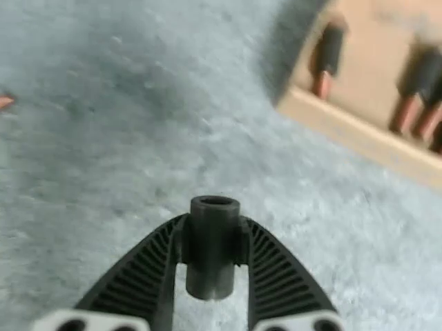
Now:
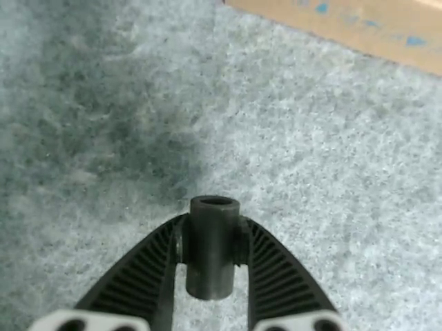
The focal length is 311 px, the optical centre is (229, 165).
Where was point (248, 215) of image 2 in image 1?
hidden
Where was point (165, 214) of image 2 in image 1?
hidden
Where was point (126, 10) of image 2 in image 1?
[210, 104]
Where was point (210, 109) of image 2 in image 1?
[254, 178]
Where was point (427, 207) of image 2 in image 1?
[390, 269]
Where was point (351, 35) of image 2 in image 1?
[355, 147]
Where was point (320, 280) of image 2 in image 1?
hidden
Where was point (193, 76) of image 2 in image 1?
[247, 154]
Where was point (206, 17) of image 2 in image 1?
[261, 117]
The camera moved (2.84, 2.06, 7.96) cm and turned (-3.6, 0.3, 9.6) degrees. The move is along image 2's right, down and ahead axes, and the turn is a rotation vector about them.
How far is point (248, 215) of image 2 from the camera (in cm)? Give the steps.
Match in image 1: hidden, so can't triangulate
Depth by eye ~ 16.4 cm
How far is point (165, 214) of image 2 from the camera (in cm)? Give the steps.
Match in image 1: hidden, so can't triangulate
Depth by eye ~ 16.2 cm
